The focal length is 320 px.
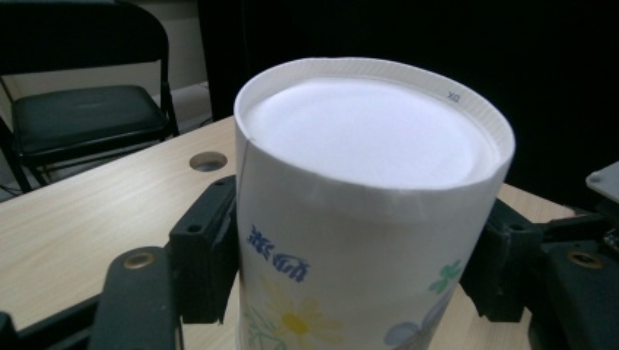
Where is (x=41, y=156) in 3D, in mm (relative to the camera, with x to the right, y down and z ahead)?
(-704, -49, 825)

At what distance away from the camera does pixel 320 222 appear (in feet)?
0.176

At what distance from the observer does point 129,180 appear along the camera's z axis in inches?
14.86

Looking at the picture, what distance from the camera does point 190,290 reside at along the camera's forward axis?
2.75 inches

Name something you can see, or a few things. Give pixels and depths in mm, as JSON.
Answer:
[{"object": "top cup", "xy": [365, 219], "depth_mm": 51}]

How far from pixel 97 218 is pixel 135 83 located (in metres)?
1.229

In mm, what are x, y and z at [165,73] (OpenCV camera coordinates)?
(-440, -311, 963)

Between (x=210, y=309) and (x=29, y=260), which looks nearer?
(x=210, y=309)

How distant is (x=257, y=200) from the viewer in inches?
2.36

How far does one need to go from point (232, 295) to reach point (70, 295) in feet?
0.424

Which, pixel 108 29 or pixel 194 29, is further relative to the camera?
pixel 194 29

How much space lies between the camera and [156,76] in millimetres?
1409

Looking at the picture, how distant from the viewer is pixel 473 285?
0.080m

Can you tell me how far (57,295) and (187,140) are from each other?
0.844ft

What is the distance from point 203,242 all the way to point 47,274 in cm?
29.2

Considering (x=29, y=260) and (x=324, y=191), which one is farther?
(x=29, y=260)

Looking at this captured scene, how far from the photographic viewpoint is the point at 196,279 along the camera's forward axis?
6.9cm

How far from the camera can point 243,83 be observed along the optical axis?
1.463 m
